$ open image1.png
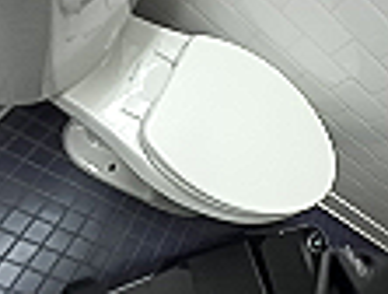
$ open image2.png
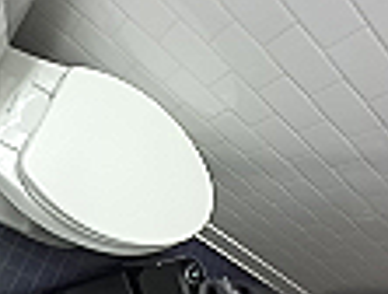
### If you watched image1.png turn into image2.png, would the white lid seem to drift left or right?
Left

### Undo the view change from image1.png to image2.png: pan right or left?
Left

